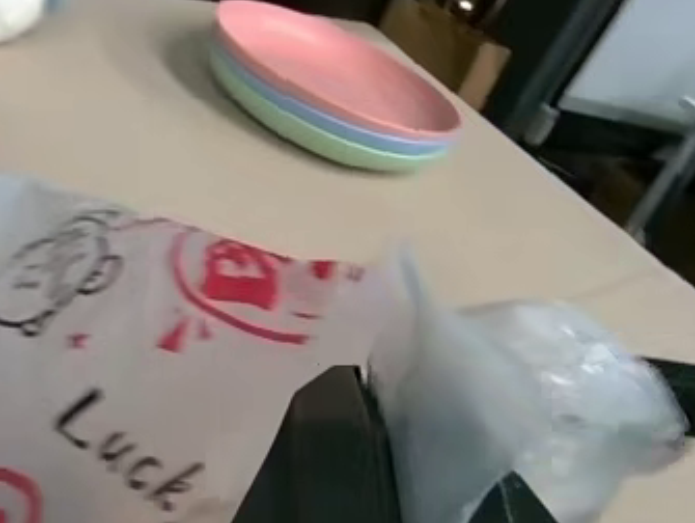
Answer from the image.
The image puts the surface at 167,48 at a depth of 60 centimetres.
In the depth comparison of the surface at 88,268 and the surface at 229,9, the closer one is the surface at 88,268.
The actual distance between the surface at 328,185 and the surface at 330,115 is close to 4 centimetres.
